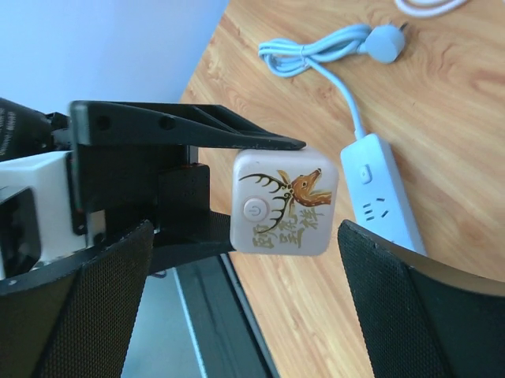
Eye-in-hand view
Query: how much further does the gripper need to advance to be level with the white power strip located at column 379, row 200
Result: About 8.8 centimeters
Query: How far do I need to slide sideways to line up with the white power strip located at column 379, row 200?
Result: Right by 11.9 centimeters
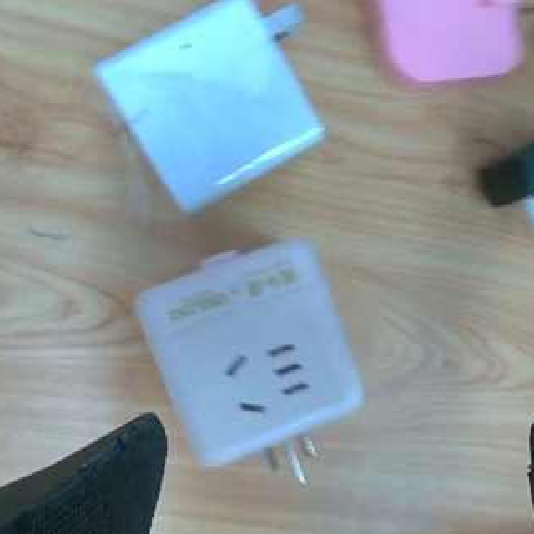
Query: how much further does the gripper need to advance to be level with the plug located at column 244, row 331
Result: About 4.8 centimeters
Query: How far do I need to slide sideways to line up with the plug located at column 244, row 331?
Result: Left by 3.0 centimeters
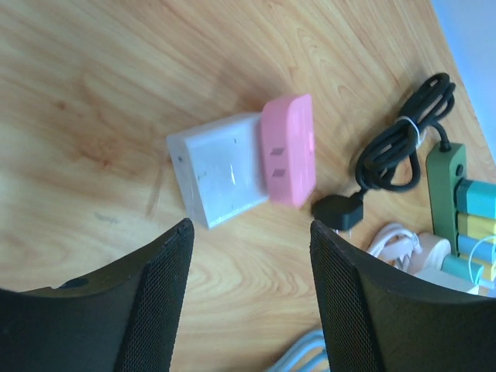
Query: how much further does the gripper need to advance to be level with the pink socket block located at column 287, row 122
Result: About 5.3 centimeters
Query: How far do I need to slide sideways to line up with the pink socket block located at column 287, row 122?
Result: Right by 1.9 centimeters
